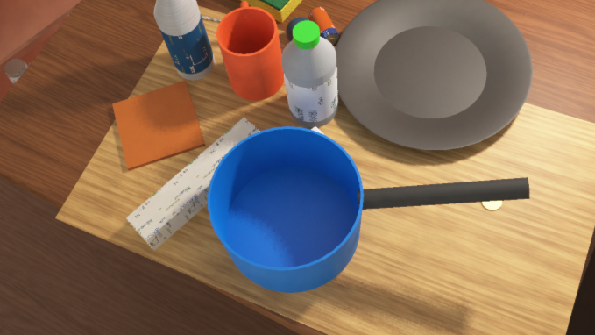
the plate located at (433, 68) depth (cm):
88.0
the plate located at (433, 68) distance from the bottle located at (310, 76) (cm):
20.7
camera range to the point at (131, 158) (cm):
85.3
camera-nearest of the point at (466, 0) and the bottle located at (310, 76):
bottle located at (310, 76)
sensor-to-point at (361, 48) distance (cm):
89.4
